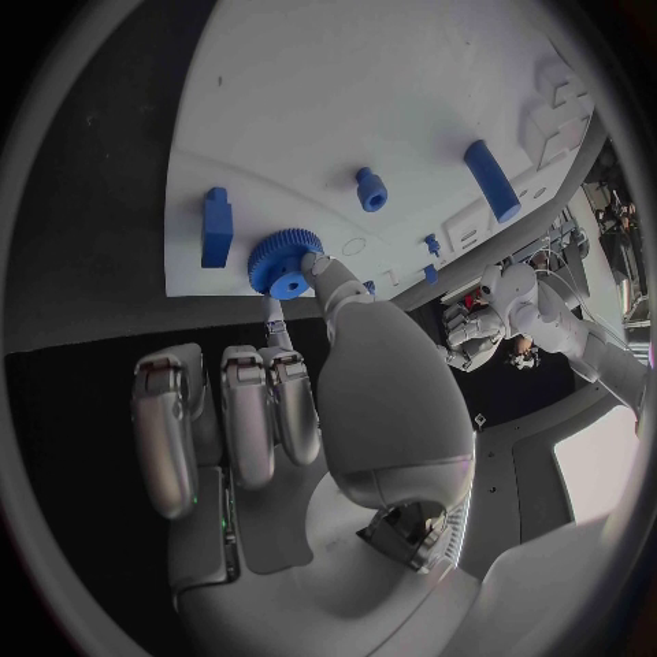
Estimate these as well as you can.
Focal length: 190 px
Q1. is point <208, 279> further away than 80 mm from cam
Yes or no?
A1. Yes

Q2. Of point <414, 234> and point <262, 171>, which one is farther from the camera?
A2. Point <414, 234>.

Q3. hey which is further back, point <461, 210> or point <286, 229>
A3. Point <461, 210>, by depth.

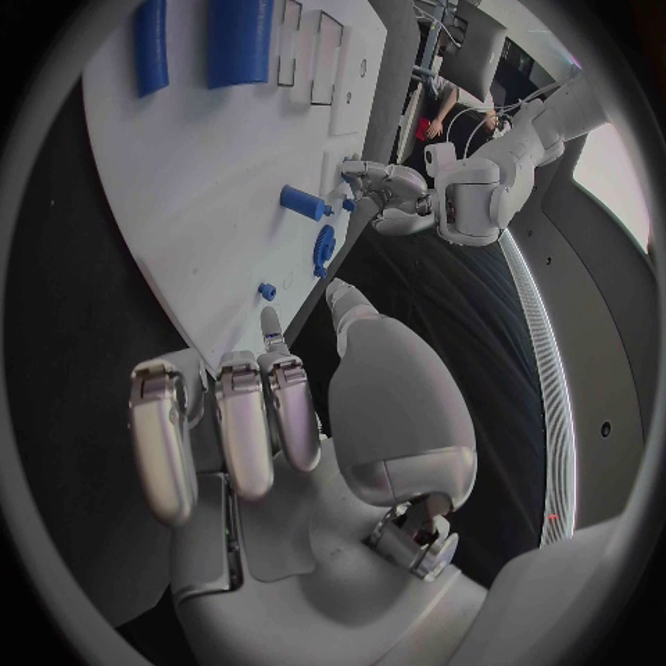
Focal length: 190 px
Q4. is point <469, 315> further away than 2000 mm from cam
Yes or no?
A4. No

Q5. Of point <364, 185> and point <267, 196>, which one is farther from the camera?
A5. Point <364, 185>.

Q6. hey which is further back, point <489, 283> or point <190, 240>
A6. Point <489, 283>, by depth.

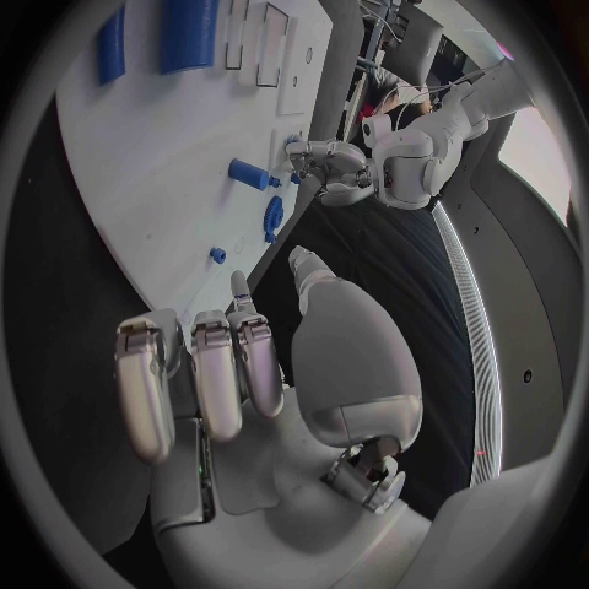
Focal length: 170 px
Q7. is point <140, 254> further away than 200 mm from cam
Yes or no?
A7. No

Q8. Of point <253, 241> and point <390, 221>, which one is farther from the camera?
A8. Point <390, 221>.

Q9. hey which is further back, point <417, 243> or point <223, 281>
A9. Point <417, 243>, by depth.

